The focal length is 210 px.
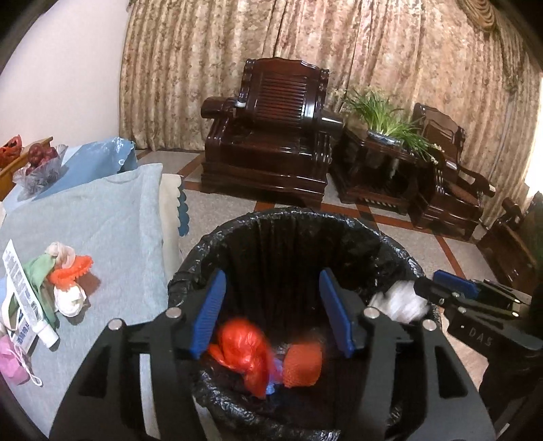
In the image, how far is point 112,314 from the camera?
0.171 m

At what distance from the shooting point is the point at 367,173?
5.751 ft

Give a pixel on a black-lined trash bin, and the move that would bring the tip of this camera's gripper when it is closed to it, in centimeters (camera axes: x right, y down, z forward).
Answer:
(190, 270), offset (-9.2, 1.9, 8.5)

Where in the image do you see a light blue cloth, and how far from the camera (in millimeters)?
[102,217], 290 millimeters

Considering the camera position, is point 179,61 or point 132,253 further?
point 179,61

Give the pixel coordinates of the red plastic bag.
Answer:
(248, 353)

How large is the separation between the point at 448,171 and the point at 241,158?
58.40 inches

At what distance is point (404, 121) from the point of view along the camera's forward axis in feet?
5.004

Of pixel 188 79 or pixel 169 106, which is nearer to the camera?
pixel 188 79

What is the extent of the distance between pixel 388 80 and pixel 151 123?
2.418 meters

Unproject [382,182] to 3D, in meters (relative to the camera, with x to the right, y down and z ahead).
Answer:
(0.966, -0.356, 1.648)

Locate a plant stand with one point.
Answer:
(384,152)

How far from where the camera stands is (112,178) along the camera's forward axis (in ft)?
1.219

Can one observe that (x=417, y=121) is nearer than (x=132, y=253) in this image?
No

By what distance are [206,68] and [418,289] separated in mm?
2204

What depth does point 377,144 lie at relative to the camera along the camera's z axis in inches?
47.66

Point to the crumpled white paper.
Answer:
(399,302)

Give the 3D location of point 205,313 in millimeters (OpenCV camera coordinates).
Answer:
(-31, 41, 85)

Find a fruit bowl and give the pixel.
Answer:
(40, 163)

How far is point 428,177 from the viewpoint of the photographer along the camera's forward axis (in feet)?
4.084

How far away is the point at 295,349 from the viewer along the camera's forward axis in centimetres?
38.2

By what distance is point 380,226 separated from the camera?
1295mm

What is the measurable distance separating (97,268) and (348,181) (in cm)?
148.8
